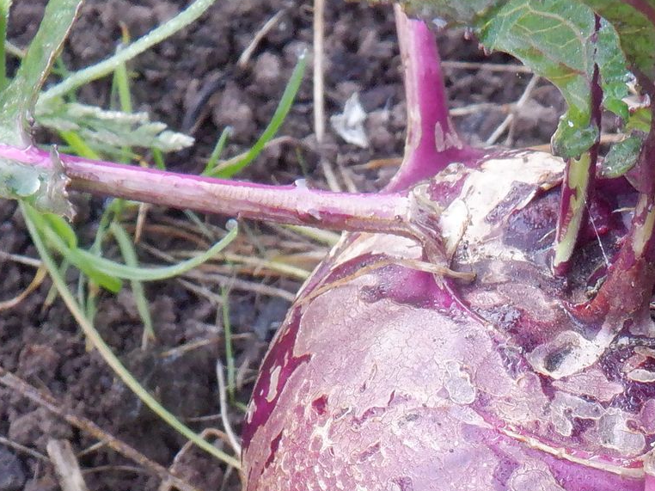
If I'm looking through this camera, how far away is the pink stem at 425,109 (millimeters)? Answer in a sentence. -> I'd estimate 295 mm.
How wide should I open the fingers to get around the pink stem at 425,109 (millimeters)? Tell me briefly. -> Best guess: 7 mm.
